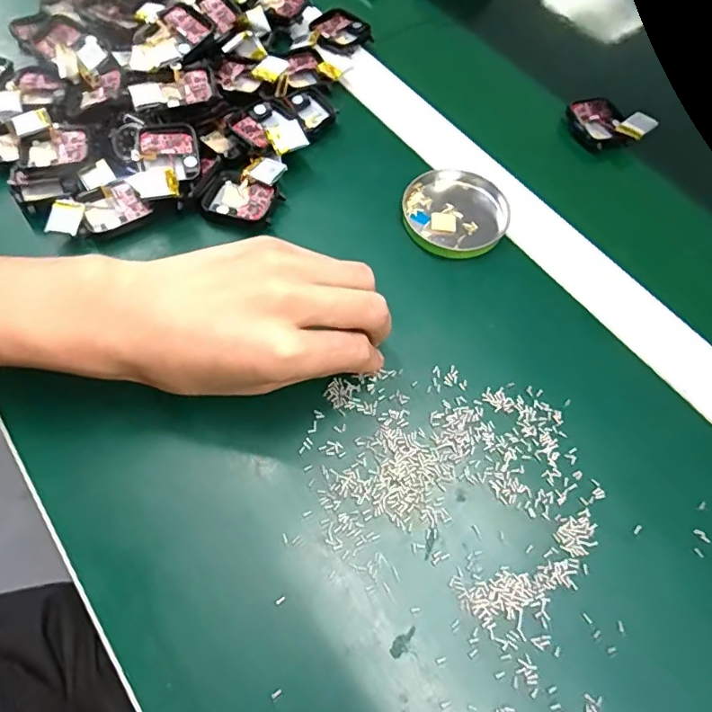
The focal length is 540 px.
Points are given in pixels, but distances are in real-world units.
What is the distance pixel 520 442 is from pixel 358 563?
0.332 ft

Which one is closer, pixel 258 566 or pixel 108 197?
pixel 258 566

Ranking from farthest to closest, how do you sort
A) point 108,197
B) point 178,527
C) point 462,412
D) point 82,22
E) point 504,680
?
1. point 82,22
2. point 108,197
3. point 462,412
4. point 178,527
5. point 504,680

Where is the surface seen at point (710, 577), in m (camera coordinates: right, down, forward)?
(0.164, 0.102, 0.248)

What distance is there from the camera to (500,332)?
0.306 m

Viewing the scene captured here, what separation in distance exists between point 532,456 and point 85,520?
0.716ft

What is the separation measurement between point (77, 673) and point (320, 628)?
0.198m

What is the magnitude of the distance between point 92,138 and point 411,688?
0.357 meters

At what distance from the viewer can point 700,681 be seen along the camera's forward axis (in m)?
0.229

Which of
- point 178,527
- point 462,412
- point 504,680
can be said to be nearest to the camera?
point 504,680

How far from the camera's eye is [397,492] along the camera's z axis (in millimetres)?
261

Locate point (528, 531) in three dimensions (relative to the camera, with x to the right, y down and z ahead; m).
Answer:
(0.081, 0.083, 0.254)

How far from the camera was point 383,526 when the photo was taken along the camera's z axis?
25.4 cm

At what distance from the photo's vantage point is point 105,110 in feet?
1.132

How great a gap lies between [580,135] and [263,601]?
1.201 feet

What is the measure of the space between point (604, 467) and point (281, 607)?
17.0cm

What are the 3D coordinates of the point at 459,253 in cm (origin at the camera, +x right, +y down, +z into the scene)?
(6.4, -6.3, 33.1)

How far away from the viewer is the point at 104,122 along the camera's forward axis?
0.346 metres

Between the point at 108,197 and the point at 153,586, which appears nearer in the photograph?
the point at 153,586

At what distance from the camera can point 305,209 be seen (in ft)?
1.121

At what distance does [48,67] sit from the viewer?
0.366m

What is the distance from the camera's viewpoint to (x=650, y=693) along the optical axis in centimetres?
22.6

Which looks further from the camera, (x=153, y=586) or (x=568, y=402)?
(x=568, y=402)
